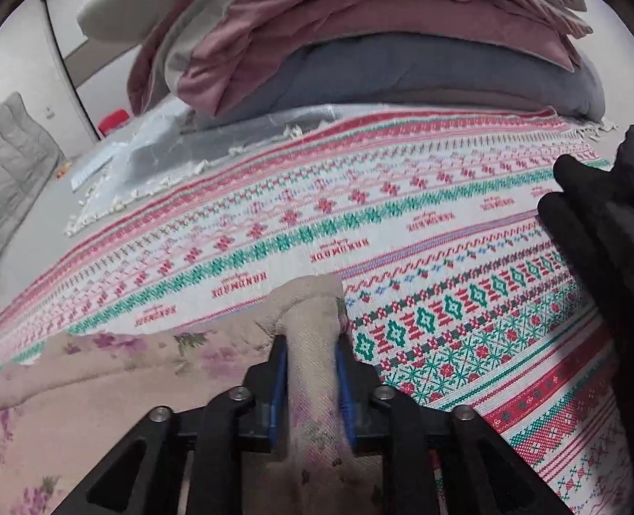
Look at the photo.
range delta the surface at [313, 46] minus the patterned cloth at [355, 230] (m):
0.074
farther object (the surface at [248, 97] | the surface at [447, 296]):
surface at [248, 97]
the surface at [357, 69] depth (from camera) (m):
0.281
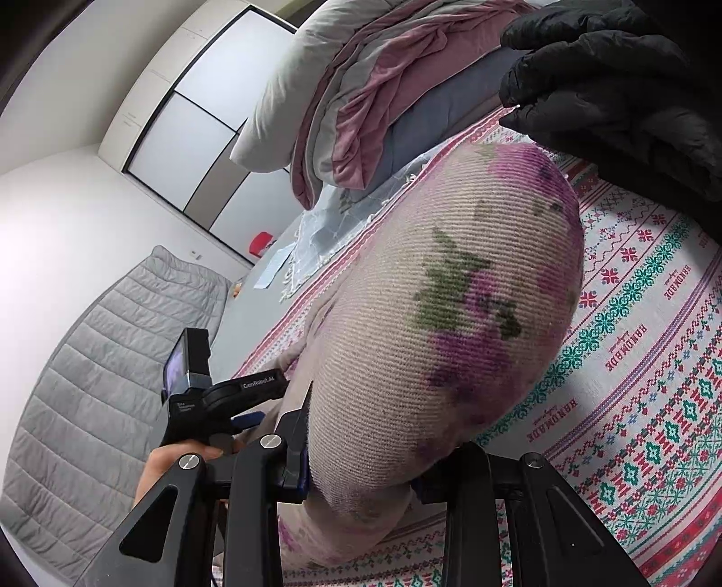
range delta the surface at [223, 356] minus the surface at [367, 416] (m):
0.855
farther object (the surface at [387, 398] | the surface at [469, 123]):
surface at [469, 123]
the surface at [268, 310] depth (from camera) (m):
0.765
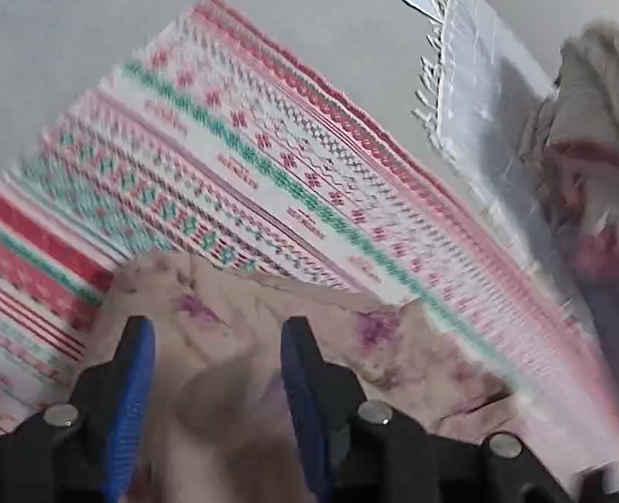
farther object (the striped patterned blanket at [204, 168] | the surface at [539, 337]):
surface at [539, 337]
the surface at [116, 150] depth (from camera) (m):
0.285
